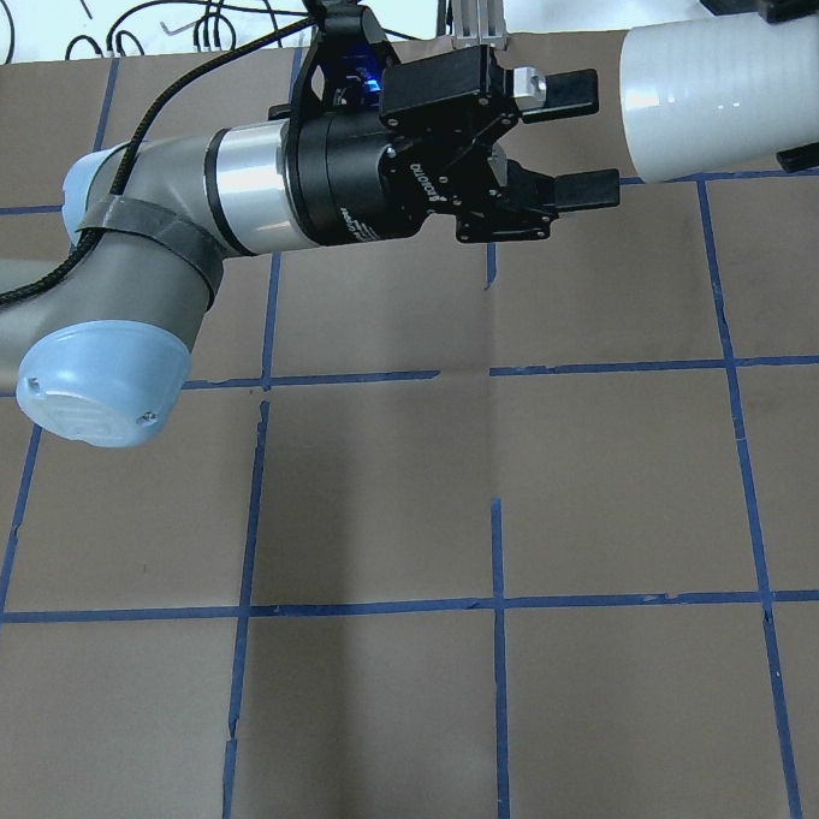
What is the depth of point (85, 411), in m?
0.428
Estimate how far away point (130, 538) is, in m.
0.831
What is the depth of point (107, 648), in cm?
78.8
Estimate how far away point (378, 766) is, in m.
0.736
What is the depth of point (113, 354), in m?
0.419
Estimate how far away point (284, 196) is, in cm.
46.3
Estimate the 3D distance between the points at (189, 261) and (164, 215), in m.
0.029
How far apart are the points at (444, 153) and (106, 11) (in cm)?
105.3
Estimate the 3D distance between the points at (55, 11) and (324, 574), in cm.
98.7
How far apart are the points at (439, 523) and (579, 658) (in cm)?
18.1
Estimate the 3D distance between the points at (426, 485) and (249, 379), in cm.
22.9
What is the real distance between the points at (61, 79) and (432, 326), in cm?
62.2
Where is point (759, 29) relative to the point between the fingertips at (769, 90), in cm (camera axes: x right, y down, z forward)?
-1.1, -1.9, -2.0
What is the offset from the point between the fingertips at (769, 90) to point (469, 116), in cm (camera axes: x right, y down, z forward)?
-13.5, -0.4, 4.9
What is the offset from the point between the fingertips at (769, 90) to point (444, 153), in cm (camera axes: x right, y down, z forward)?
-14.8, 1.0, 6.4
